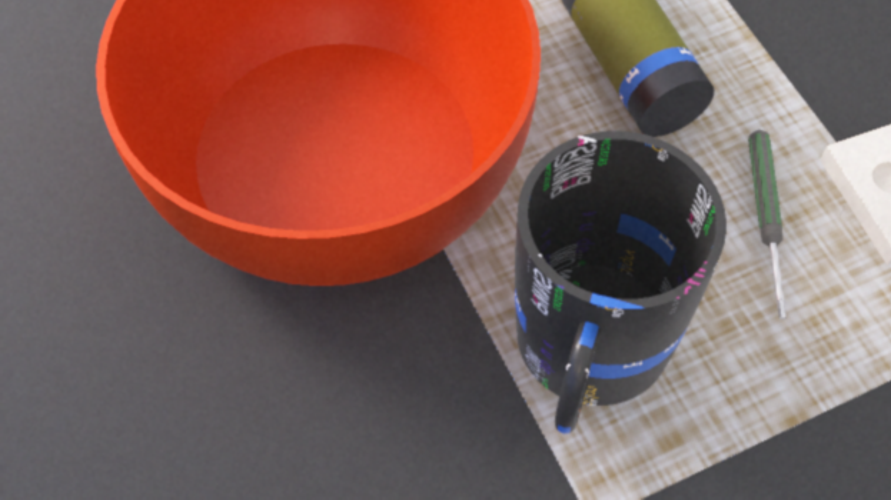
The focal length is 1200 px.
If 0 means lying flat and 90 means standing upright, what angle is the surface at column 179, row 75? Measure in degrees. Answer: Approx. 62°.
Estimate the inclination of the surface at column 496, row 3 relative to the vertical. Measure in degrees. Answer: Approx. 5°.
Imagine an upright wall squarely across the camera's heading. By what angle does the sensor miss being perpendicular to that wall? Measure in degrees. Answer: Approx. 30°.
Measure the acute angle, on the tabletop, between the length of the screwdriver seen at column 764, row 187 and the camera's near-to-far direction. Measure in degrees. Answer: Approx. 2°.
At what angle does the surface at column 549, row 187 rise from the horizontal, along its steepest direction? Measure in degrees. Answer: Approx. 89°.
